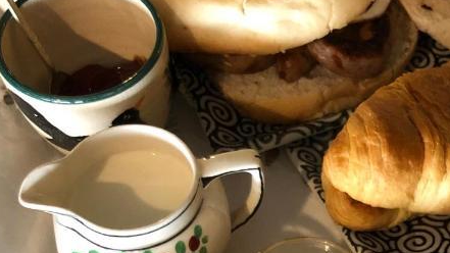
Q: Estimate how far from the lens the white ceramic milk jug at (141, 204) is.
A: approx. 56.5 centimeters
Q: i need the depth for the croissant at (444, 140)
A: approx. 59.1 centimeters
Q: Tell me the distance from the camera to point (390, 2).
A: approx. 66.1 centimeters
Q: Depth of point (47, 58) from the viewer?
A: approx. 60.2 centimeters
Q: Estimate the distance from the camera to point (250, 119).
A: approx. 64.2 centimeters
